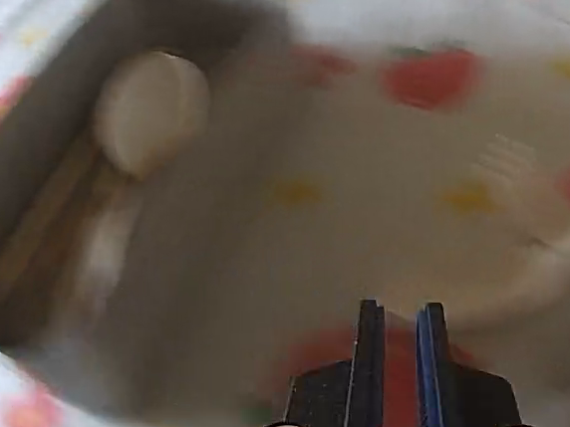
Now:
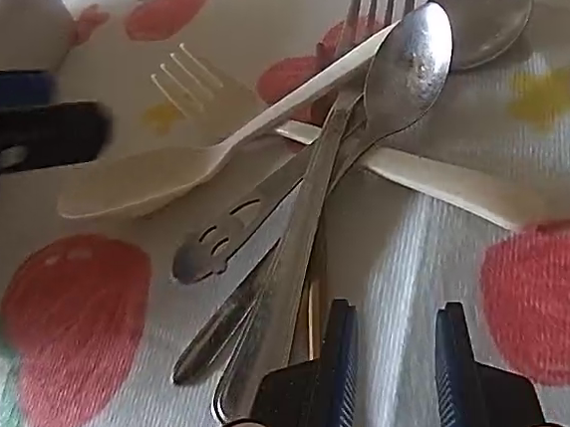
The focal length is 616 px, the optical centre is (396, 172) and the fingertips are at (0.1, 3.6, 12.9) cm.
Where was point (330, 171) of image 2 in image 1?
out of view
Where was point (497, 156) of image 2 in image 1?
out of view
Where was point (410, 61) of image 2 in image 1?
out of view
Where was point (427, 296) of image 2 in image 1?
out of view
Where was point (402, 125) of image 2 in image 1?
out of view
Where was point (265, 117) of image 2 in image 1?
out of view
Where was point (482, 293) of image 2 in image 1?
out of view
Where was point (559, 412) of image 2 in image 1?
out of view
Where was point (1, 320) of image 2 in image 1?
[272, 405]
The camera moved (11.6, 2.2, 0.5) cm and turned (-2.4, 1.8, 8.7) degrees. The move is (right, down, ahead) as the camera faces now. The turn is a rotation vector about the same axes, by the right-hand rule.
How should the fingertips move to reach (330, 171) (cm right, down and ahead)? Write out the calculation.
Match in image 1: out of view, so can't triangulate
Estimated depth ≈ 19.3 cm
Right of the camera = (x - centre x) * depth / focal length = (330 - 396) * 19.3 / 616 = -2.1 cm
Down from the camera = (y - centre y) * depth / focal length = (171 - 172) * 19.3 / 616 = 0.0 cm
Offset = (right, down, depth) - fingertips = (-2.1, 0.0, 19.3) - (0.1, 3.6, 12.9) = (-2.2, -3.6, 6.4) cm
Would closing now pinch that exact spot? no
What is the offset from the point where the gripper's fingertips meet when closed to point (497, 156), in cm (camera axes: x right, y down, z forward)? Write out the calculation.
Match in image 1: out of view, so can't triangulate
Estimated depth ≈ 19.2 cm
Right of the camera = (x - centre x) * depth / focal length = (497 - 396) * 19.2 / 616 = 3.1 cm
Down from the camera = (y - centre y) * depth / focal length = (156 - 172) * 19.2 / 616 = -0.5 cm
Offset = (right, down, depth) - fingertips = (3.1, -0.5, 19.2) - (0.1, 3.6, 12.9) = (3.0, -4.1, 6.3) cm
Would closing now pinch that exact spot? no
